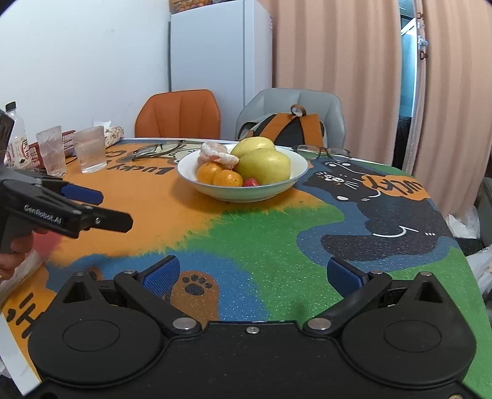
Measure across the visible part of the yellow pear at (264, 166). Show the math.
Real span ≈ 7.8 cm
Opposite edges: (236, 166), (290, 166)
Span in the image = 290 - 236 = 54 px
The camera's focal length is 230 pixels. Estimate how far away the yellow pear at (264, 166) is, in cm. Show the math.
Distance from the camera = focal length * real span / span in the image = 230 * 7.8 / 54 = 33.2 cm
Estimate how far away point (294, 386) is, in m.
0.034
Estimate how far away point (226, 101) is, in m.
1.170
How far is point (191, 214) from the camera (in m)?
0.289
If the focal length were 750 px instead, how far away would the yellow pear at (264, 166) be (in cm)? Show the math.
Distance from the camera = focal length * real span / span in the image = 750 * 7.8 / 54 = 108.3 cm
